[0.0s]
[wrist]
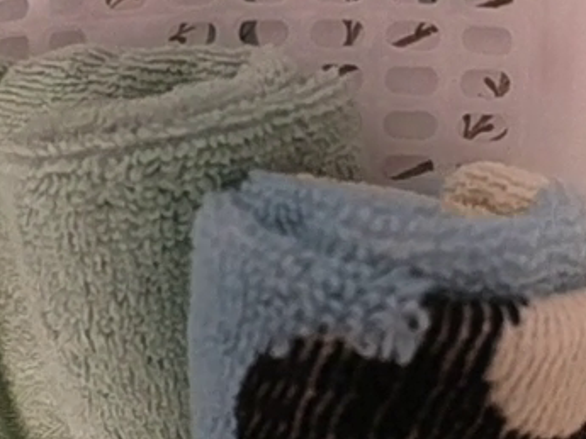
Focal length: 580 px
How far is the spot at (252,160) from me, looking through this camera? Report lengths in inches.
3.3 inches
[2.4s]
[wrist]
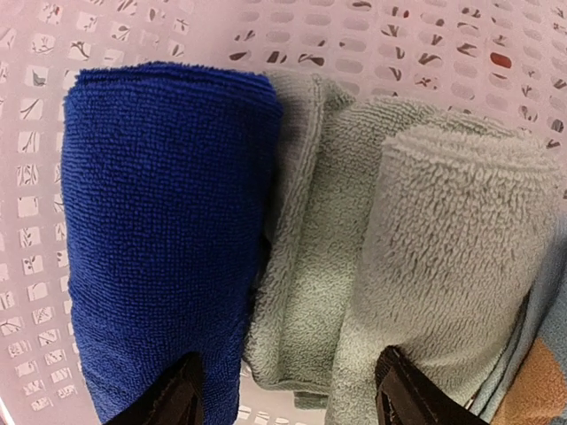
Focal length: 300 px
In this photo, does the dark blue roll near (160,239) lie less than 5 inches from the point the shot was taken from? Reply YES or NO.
YES
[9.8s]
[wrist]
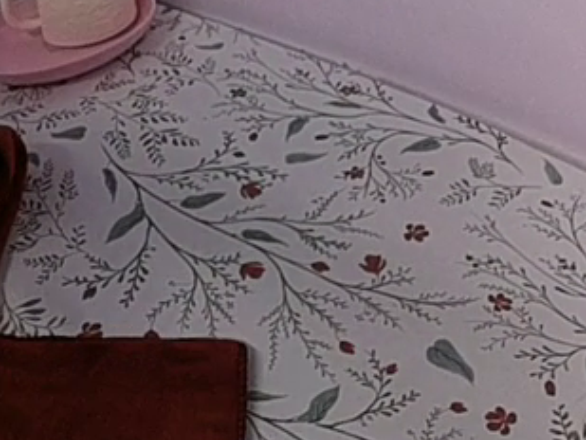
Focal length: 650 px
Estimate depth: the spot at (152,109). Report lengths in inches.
20.7 inches
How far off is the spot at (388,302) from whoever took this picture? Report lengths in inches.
14.6 inches
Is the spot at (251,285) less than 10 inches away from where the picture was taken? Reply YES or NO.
NO
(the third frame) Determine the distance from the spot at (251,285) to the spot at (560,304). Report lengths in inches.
7.4 inches
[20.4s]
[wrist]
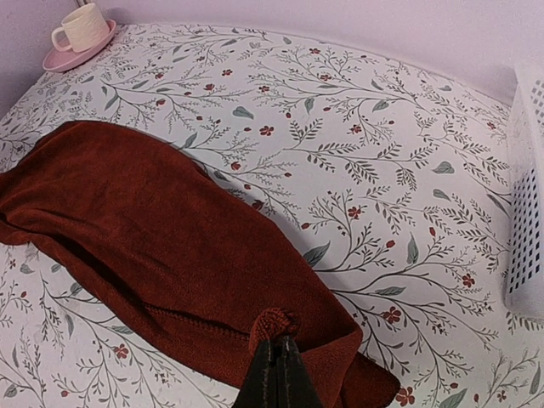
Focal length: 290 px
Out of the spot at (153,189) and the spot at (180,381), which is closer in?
the spot at (180,381)
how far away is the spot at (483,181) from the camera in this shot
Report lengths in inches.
11.3 inches
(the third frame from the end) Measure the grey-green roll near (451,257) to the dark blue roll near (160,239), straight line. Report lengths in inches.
3.1 inches
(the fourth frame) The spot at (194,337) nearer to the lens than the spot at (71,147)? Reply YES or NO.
YES
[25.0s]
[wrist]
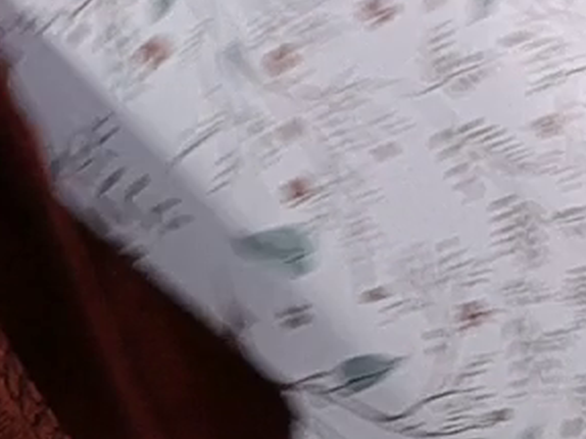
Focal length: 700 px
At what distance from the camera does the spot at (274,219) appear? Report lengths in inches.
10.6 inches
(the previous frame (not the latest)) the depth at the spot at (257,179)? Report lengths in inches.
12.0 inches
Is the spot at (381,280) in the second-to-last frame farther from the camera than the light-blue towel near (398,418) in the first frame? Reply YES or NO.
YES
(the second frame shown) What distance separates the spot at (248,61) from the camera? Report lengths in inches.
4.9 inches
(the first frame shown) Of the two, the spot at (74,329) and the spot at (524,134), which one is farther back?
the spot at (524,134)
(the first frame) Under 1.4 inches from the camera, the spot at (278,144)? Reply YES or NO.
NO
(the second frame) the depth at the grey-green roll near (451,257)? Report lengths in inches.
2.9 inches
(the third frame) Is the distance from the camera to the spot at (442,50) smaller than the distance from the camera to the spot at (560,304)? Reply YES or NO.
NO
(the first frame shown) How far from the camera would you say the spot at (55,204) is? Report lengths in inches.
3.3 inches
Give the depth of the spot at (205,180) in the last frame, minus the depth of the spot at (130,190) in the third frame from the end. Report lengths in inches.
-7.6 inches
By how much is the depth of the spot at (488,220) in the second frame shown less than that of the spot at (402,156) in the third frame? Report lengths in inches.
15.8 inches
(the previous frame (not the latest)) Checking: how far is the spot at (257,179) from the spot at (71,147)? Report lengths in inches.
10.9 inches
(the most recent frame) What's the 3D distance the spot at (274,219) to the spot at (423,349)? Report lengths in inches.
3.3 inches
